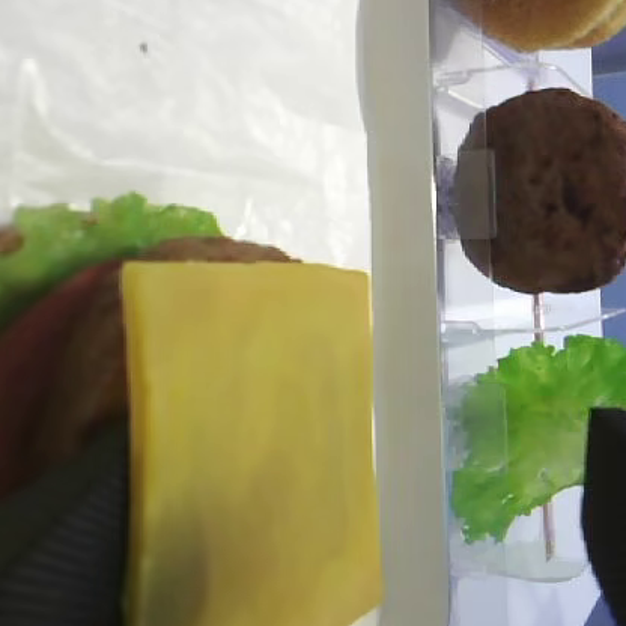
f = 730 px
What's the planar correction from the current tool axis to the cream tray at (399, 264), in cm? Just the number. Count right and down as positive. (0.9, 2.3)
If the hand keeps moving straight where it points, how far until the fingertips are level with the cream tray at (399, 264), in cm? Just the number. 16.1
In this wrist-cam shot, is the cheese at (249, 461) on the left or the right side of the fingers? left
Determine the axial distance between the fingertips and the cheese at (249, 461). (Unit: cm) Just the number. 1.3
